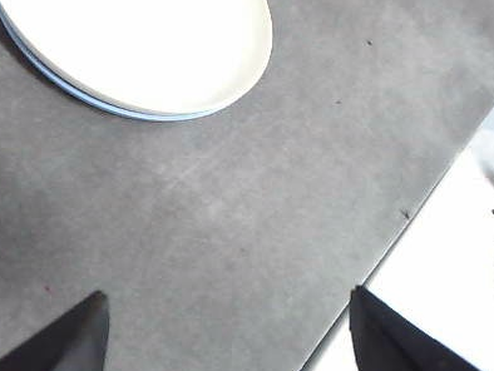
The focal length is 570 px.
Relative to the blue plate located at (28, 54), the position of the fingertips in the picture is lower.
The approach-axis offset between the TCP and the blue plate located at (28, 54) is 25cm.
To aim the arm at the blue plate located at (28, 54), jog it 13cm left and 1cm up.
